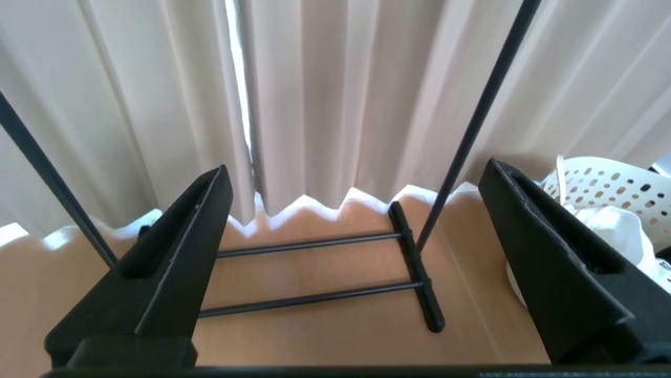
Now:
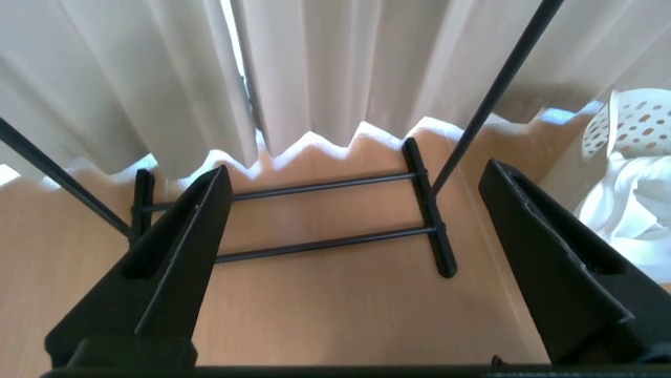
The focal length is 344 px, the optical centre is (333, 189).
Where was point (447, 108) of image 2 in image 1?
[427, 176]
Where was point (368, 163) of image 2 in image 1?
[357, 224]
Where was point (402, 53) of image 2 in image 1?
[384, 126]
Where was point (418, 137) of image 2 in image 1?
[403, 201]
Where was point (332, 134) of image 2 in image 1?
[324, 197]
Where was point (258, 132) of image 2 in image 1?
[257, 194]
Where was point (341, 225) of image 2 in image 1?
[332, 280]
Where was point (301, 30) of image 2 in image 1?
[300, 106]
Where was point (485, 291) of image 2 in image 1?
[473, 345]
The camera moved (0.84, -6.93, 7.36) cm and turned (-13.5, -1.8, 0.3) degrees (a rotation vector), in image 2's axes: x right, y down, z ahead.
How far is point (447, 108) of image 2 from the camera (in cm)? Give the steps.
Same point in image 1: (427, 176)
Lens distortion: small
With the camera's turn undone = (427, 176) rotated by (13.5, 1.8, -0.3) degrees = (442, 91)
Parallax in y = 91 - 108 = -17 px
Pixels from centre = 91 - 189 = -98 px
Depth = (focal length · move down - pixels from centre · move ahead) / parallax = (344 · (-6.93) - (-98) · 7.36) / (-17) = (-2383.92 - (-721.28)) / (-17) = -1662.64 / (-17) = 97.8 cm
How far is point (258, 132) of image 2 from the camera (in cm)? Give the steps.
Same point in image 1: (257, 194)
Lens distortion: small
With the camera's turn undone = (257, 194) rotated by (13.5, 1.8, -0.3) degrees = (266, 112)
Parallax in y = 112 - 132 = -20 px
Pixels from centre = 112 - 189 = -77 px
Depth = (focal length · move down - pixels from centre · move ahead) / parallax = (344 · (-6.93) - (-77) · 7.36) / (-20) = (-2383.92 - (-566.72)) / (-20) = -1817.2 / (-20) = 90.9 cm
